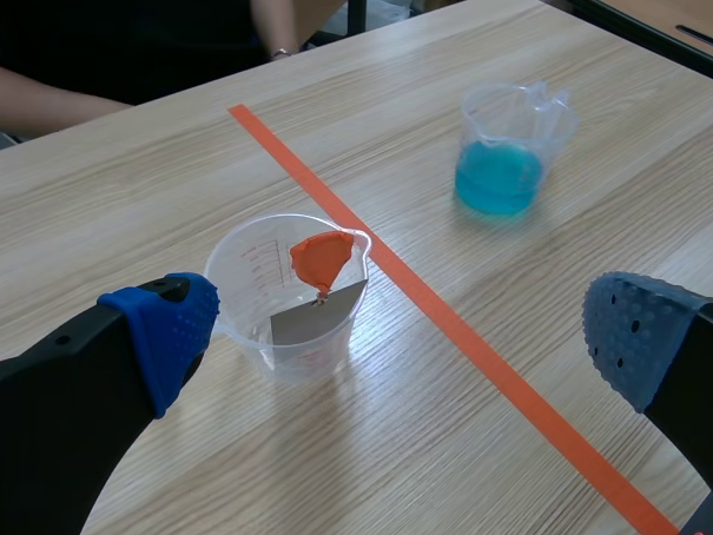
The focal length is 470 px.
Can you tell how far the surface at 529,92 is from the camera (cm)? 40.4 cm
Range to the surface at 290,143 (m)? 0.482 m
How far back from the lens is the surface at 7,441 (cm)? 6.1 cm
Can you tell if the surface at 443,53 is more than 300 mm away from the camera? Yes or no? Yes
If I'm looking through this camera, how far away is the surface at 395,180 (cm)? 45.0 cm
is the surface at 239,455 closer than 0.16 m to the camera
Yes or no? No
